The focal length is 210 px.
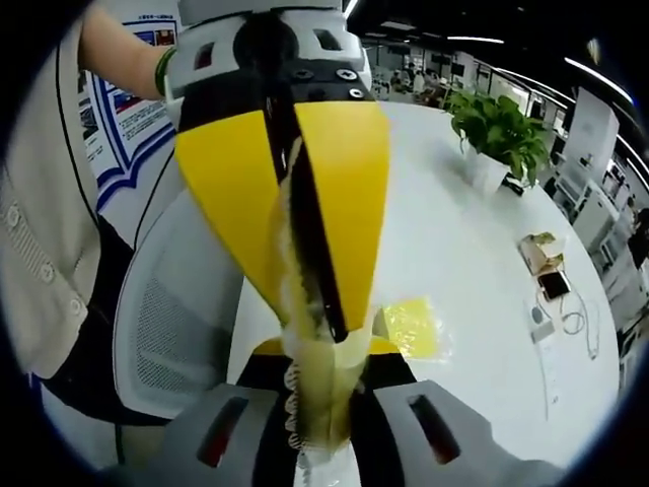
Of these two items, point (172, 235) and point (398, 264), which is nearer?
point (172, 235)

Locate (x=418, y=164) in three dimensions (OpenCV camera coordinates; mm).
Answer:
(315, -257, 648)

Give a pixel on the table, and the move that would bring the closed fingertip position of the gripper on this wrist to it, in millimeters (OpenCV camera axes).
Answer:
(466,244), offset (309, -47, 282)

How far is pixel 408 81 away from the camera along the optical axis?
4.069 m

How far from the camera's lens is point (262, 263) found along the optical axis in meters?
0.059

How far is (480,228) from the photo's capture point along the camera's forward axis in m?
0.439

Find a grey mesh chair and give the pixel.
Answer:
[167, 325]

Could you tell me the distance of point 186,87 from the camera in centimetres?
5.4

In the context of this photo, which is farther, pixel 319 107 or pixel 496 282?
pixel 496 282

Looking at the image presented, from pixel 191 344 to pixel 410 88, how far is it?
6116 millimetres

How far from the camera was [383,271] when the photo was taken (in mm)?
376

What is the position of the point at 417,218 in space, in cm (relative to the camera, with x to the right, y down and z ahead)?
(21.4, -5.1, 46.7)

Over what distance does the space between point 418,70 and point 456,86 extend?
104.9 cm

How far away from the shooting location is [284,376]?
0.066m

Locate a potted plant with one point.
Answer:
(496,127)

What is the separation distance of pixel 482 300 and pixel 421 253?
0.162 m

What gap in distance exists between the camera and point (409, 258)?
39.4 cm

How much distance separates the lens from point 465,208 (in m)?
0.491

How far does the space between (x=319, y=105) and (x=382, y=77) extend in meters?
6.217

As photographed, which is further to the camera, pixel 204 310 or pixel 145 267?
pixel 204 310
